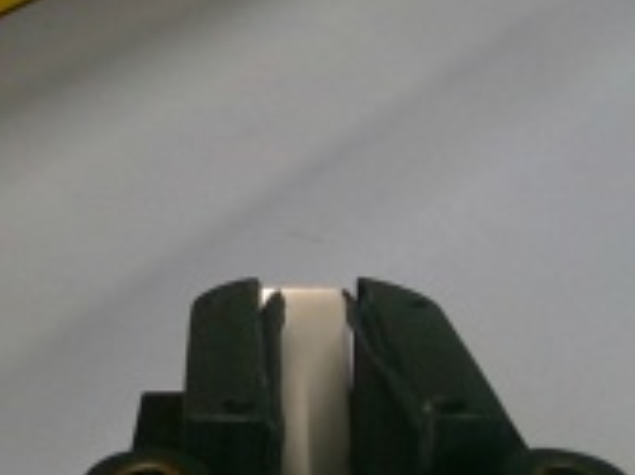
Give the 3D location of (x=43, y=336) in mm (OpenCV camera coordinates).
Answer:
(-78, 28, 228)

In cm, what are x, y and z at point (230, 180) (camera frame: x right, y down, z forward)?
(-2.9, -1.8, 26.9)

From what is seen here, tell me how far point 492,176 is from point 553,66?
62 mm

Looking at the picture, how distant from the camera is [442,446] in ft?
0.243

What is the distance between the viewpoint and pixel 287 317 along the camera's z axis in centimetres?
9.5

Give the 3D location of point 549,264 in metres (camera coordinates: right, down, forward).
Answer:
(0.073, 0.009, 0.274)

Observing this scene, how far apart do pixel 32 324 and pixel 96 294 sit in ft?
0.068

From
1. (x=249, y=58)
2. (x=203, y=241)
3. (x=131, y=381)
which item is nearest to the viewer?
(x=131, y=381)

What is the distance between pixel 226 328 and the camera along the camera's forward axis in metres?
0.089

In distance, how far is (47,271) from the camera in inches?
9.41

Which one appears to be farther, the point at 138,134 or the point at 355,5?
the point at 355,5

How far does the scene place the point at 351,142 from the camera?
0.288 m

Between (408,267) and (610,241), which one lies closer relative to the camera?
(408,267)

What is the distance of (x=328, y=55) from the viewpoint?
1.014ft

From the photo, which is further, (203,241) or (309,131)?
(309,131)

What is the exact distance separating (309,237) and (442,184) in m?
0.052

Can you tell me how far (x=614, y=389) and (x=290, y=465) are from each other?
0.188m

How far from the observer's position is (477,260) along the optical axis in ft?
0.884

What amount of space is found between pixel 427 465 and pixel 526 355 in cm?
18.7

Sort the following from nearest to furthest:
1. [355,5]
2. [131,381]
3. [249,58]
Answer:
[131,381] < [249,58] < [355,5]

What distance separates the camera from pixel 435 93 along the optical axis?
0.307m

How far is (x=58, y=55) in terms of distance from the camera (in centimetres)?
28.7

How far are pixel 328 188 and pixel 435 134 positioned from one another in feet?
0.152
